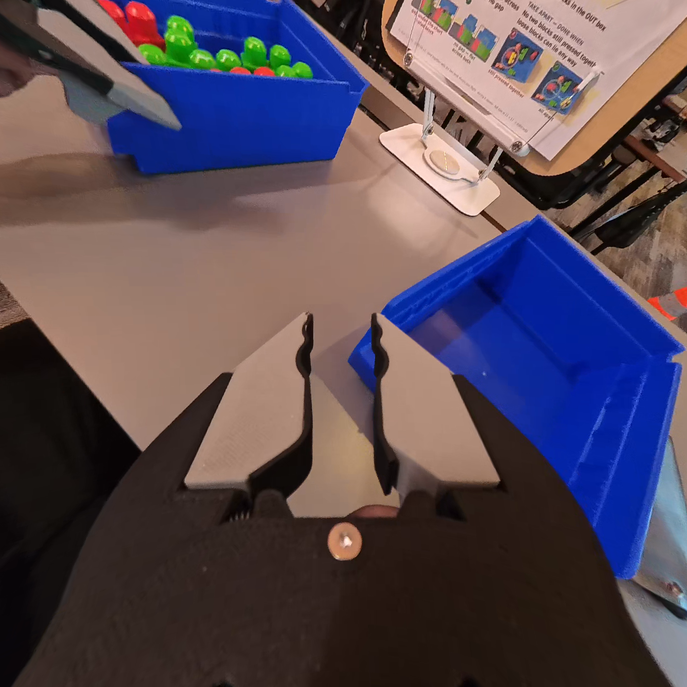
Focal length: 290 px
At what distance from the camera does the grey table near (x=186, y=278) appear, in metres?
0.274
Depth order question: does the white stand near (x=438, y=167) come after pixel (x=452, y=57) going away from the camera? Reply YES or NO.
YES
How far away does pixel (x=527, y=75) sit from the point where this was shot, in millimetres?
350
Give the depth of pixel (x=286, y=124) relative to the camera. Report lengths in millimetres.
347
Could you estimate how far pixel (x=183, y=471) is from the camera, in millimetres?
64
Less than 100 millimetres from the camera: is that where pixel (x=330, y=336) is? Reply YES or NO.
NO
